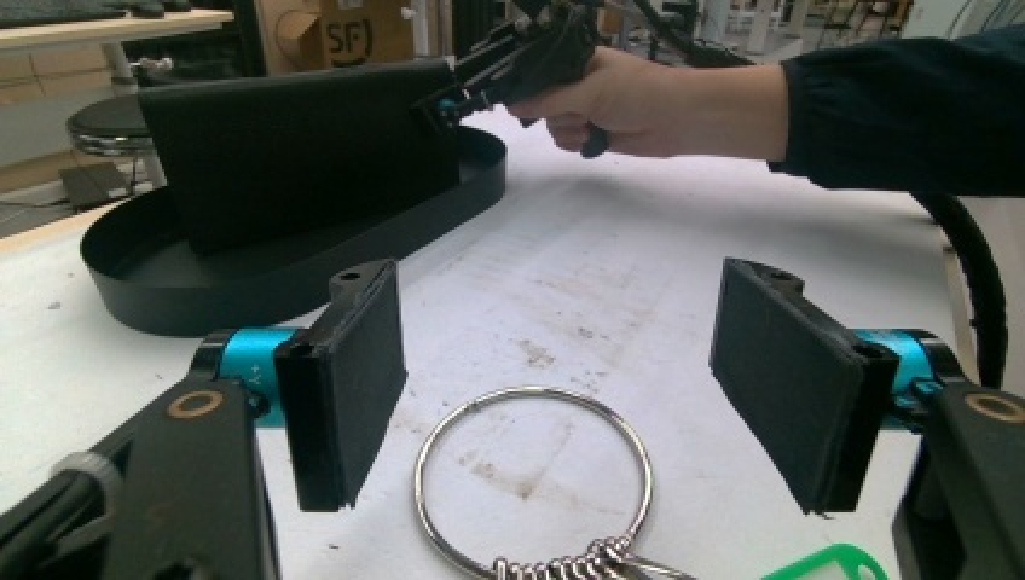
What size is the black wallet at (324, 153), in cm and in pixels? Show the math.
Actual span ≈ 19.4 cm
Endpoints: (166, 172), (456, 138)
Apparent span = √((456 − 166)² + (172 − 138)²) = 292 px
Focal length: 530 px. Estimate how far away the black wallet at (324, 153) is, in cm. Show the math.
Distance from the camera = focal length × actual span / apparent span = 530 × 19.4 / 292 = 35.2 cm
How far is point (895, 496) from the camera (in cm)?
19.0
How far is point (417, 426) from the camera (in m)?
0.21
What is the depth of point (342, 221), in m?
0.37
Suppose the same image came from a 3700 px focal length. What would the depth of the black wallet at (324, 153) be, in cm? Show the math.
Distance from the camera = focal length × actual span / apparent span = 3700 × 19.4 / 292 = 245.8 cm
